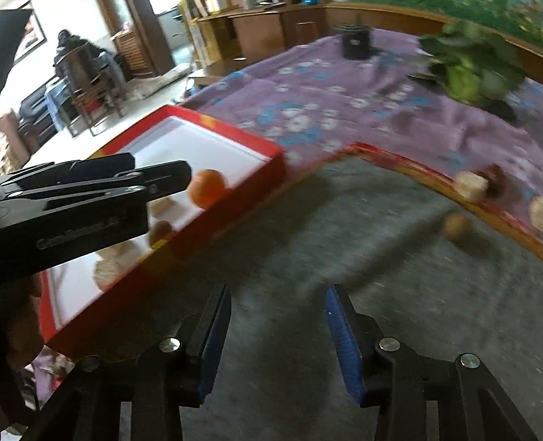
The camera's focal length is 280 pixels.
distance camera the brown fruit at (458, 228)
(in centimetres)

15.4cm

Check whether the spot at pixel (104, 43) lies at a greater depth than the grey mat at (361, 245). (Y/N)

Y

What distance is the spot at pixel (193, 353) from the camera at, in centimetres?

7.0cm

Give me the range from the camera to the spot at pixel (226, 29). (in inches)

69.8in

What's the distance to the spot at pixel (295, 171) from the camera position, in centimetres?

25.5cm

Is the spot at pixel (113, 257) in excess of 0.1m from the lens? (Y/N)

Y

